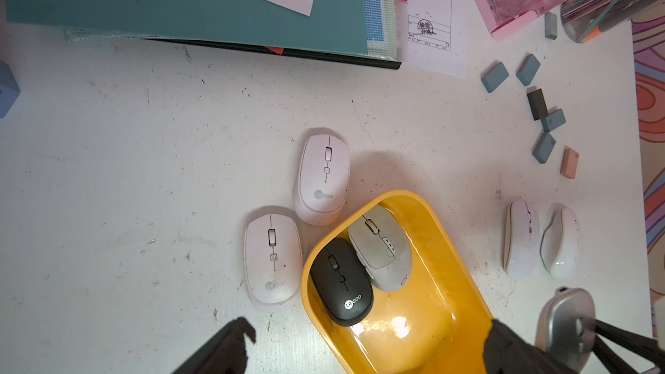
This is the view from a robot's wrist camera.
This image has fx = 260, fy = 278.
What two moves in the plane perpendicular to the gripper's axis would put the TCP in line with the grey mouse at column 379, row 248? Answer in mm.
18 to the right / 100 down
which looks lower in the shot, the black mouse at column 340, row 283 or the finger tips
the finger tips
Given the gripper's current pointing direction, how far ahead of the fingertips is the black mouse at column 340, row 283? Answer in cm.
15.7
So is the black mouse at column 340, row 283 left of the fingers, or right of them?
left
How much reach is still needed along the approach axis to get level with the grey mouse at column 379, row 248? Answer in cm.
17.2
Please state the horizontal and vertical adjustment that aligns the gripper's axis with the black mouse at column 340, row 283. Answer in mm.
26 to the left / 135 down
